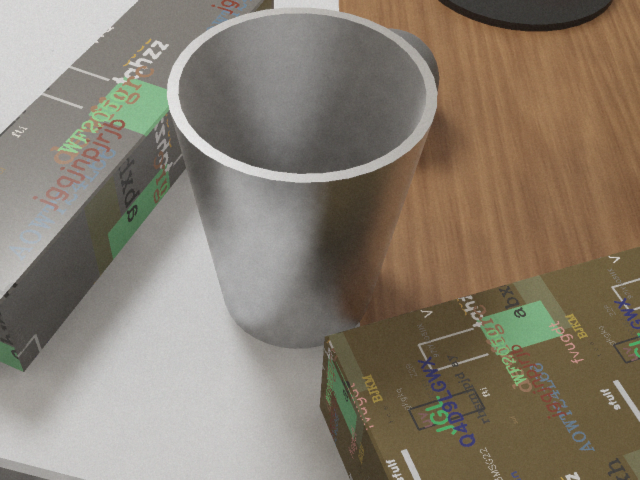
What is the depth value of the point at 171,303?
30.6 cm
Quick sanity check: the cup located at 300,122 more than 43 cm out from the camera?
No
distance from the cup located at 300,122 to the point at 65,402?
11.6 cm
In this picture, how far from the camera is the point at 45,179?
29.2 cm
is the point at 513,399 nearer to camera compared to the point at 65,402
Yes
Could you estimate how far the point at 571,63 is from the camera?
40.1 cm
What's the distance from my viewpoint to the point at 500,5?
42.1 cm
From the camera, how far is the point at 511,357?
24.8 cm
